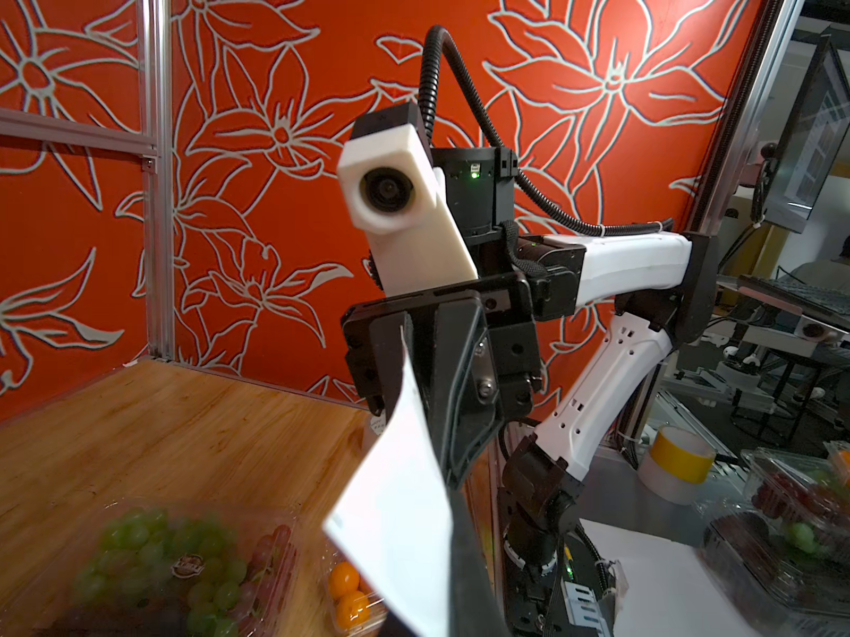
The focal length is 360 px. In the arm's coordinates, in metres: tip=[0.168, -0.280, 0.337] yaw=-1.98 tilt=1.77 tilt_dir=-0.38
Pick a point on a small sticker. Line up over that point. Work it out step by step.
Small sticker: pixel (189, 567)
Spot straight below the gripper: below the picture
Offset right in the picture ≈ -0.181 m
Offset up in the picture ≈ 0.163 m
Picture right, in the arm's axes = (cos(yaw), sin(yaw)) = (cos(-1.98), sin(-1.98)) = (-0.398, -0.917)
Picture up, in the arm's axes = (-sin(yaw), cos(yaw)) = (0.917, -0.398)
Move = offset right × picture right + offset up × picture up = -0.181 × (-0.398, -0.917) + 0.163 × (0.917, -0.398) = (0.222, 0.101) m
Goal = tip + move = (0.168, -0.280) + (0.222, 0.101) = (0.390, -0.179) m
Length of the move = √(0.222² + 0.101²) = 0.244 m
Lined up already (within 0.02 m)? 0.244 ≥ 0.02, so no
